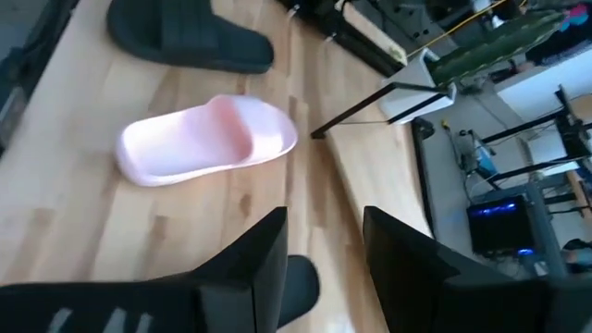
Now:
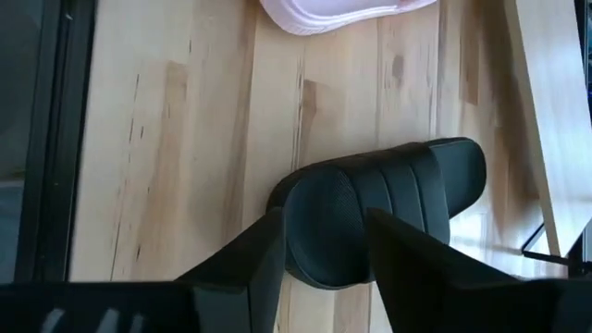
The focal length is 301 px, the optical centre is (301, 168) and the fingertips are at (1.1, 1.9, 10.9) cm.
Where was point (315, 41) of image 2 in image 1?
[169, 189]
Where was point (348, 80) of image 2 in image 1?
[196, 214]
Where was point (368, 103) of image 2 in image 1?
[214, 229]
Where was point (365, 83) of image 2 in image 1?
[213, 215]
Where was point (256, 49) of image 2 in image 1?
[116, 197]
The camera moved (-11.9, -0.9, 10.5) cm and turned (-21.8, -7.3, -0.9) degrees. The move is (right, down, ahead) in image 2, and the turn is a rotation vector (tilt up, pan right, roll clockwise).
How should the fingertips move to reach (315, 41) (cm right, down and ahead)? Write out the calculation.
In image 1: (169, 189)
Lens distortion: small
Without the rotation = (169, 189) rotated by (21.8, 7.3, 0.9) degrees = (208, 71)
Shift in x = 208 - 315 = -107 px
Pixels from centre = 208 - 301 = -93 px
Depth = (focal length * move right - pixels from centre * move ahead) / shift = (301 * (-11.9) - (-93) * 10.5) / (-107) = (-3581.9 - (-976.5)) / (-107) = -2605.4 / (-107) = 24.3 cm
Right of the camera = (x - centre x) * depth / focal length = (315 - 301) * 24.3 / 301 = 1.1 cm
Down from the camera = (y - centre y) * depth / focal length = (41 - 168) * 24.3 / 301 = -10.3 cm
From the fingertips = (right, down, depth) - fingertips = (1.1, -10.3, 24.3) - (1.1, 1.9, 10.9) = (0.0, -12.2, 13.4) cm
Would the fingertips close on that exact spot? no
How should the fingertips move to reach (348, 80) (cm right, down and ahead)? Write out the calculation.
In image 1: (196, 214)
Lens distortion: small
Without the rotation = (196, 214) rotated by (21.8, 7.3, 0.9) degrees = (237, 97)
Shift in x = 237 - 348 = -111 px
Pixels from centre = 237 - 301 = -64 px
Depth = (focal length * move right - pixels from centre * move ahead) / shift = (301 * (-11.9) - (-64) * 10.5) / (-111) = (-3581.9 - (-672)) / (-111) = -2909.9 / (-111) = 26.2 cm
Right of the camera = (x - centre x) * depth / focal length = (348 - 301) * 26.2 / 301 = 4.1 cm
Down from the camera = (y - centre y) * depth / focal length = (80 - 168) * 26.2 / 301 = -7.7 cm
From the fingertips = (right, down, depth) - fingertips = (4.1, -7.7, 26.2) - (1.1, 1.9, 10.9) = (3.0, -9.6, 15.3) cm
Would the fingertips close on that exact spot? no
